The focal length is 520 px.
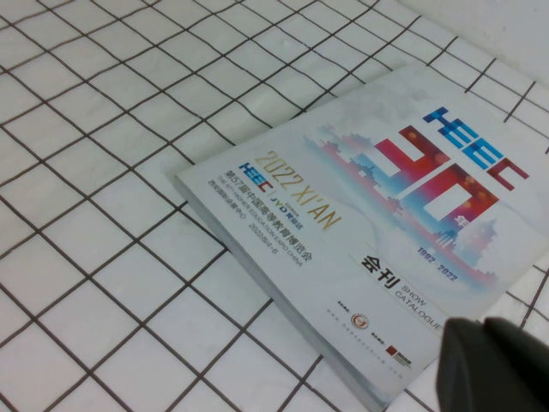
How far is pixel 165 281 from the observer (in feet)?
1.100

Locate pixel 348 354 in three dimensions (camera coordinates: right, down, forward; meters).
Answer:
(0.046, 0.083, 0.315)

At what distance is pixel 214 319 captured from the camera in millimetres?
326

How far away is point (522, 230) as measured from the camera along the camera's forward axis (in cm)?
41.1

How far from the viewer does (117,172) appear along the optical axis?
380 millimetres

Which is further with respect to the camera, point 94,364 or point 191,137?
point 191,137

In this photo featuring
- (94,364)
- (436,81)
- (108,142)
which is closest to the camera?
(94,364)

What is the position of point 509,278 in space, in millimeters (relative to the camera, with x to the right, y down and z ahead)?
(172, 45, 380)

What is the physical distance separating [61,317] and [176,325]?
67 millimetres

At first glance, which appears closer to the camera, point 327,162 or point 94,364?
point 94,364

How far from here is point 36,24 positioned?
1.491ft

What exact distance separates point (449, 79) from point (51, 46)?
1.238 ft

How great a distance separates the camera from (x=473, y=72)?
0.551 metres

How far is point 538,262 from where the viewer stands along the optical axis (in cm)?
41.0

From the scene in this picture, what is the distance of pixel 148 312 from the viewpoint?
0.321 metres

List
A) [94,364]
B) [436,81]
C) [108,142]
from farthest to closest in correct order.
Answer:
[436,81]
[108,142]
[94,364]

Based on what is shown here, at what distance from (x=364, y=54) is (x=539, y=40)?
7.19 inches

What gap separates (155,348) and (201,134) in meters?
0.183

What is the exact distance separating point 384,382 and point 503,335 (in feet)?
0.721

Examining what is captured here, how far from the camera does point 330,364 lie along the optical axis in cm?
32.3

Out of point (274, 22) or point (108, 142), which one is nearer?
point (108, 142)

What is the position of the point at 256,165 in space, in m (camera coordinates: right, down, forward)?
(-0.013, -0.039, 0.393)

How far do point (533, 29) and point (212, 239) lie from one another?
415mm
